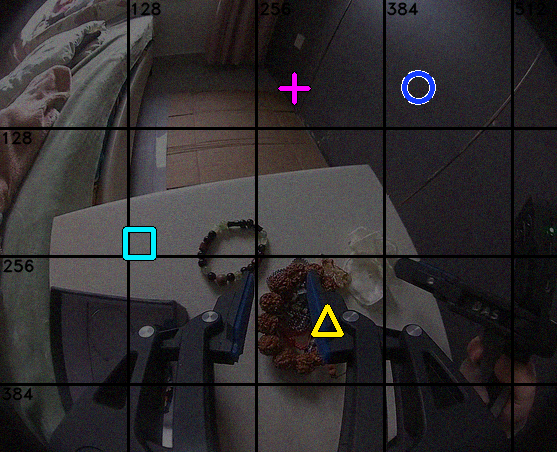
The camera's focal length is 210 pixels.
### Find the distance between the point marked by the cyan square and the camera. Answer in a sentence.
Looking through the camera, the point marked by the cyan square is about 17.0 cm away.

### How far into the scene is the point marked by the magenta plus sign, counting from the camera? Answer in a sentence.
From the look of it, the point marked by the magenta plus sign is 105.7 cm from the camera.

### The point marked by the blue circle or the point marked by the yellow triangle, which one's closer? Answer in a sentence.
Between the point marked by the yellow triangle and the point marked by the blue circle, the one that comes first in depth is the point marked by the yellow triangle.

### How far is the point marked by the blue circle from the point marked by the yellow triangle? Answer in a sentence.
The point marked by the yellow triangle lies at a distance from the point marked by the blue circle of about 70.9 cm.

